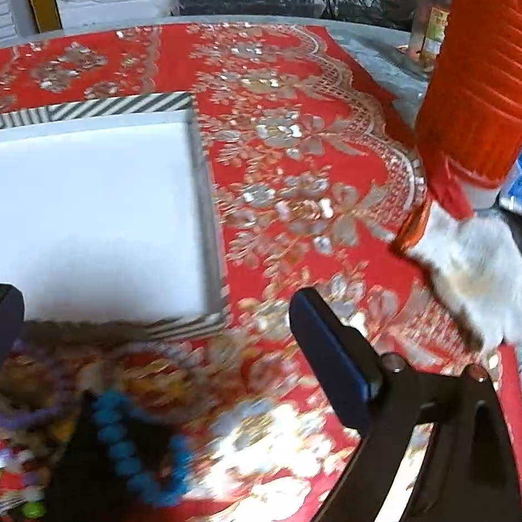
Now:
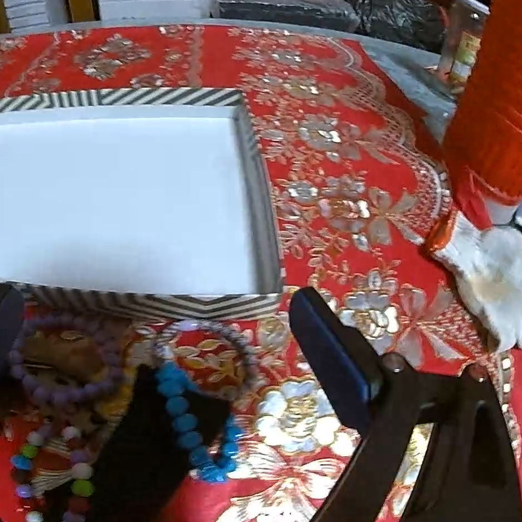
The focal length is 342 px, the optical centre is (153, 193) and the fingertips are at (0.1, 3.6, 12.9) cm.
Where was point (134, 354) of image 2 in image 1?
[84, 377]
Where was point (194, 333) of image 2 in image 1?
[142, 355]
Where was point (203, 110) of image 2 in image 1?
[155, 117]
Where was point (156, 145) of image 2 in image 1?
[107, 158]
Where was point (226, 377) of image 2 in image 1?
[175, 399]
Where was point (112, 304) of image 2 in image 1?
[59, 329]
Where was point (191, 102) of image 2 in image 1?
[140, 110]
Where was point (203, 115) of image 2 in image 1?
[155, 122]
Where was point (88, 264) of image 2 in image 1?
[38, 288]
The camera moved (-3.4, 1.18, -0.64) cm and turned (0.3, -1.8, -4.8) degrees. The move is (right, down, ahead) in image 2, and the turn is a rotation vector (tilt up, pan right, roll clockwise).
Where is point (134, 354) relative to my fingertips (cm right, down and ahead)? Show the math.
Same point in image 1: (84, 377)
Lens distortion: too large to triangulate
Estimated depth ≈ 19.0 cm
Right of the camera ≈ -1.2 cm
Down from the camera ≈ 9.7 cm
From the fingertips = (right, down, depth) − fingertips = (-1.2, 9.7, 19.0) − (0.1, 3.6, 12.9) = (-1.3, 6.1, 6.1) cm
Between the fingers? no
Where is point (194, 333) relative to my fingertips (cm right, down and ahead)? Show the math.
Same point in image 1: (142, 355)
Lens distortion: too large to triangulate
Estimated depth ≈ 19.7 cm
Right of the camera ≈ 2.5 cm
Down from the camera ≈ 8.6 cm
From the fingertips = (right, down, depth) − fingertips = (2.5, 8.6, 19.7) − (0.1, 3.6, 12.9) = (2.4, 5.0, 6.8) cm
Between the fingers? no
